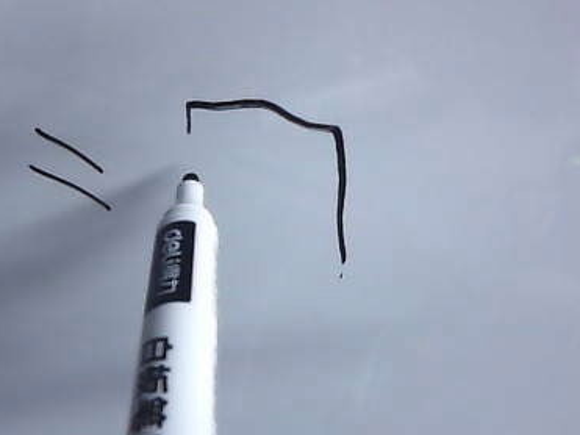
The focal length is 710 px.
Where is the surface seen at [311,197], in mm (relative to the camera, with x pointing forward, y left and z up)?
(202, -6, 5)

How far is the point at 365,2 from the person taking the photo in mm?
174

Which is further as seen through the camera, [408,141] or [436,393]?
[436,393]

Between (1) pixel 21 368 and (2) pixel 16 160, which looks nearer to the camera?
(2) pixel 16 160

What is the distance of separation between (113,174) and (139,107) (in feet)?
0.084

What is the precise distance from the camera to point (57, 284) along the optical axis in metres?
0.247

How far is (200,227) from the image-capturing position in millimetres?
158

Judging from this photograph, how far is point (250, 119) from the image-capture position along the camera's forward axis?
196 millimetres

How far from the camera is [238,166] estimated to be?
204mm

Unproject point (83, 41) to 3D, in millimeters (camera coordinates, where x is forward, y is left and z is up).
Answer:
(200, 59, 50)

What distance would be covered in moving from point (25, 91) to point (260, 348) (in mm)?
110

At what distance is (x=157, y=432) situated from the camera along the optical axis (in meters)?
0.110

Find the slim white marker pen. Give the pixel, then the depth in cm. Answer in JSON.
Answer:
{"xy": [166, 391], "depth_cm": 11.7}

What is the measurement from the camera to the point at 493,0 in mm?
167

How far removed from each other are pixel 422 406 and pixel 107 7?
150mm

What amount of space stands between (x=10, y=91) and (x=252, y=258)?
0.091 m

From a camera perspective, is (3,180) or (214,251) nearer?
(214,251)

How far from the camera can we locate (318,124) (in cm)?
19.1
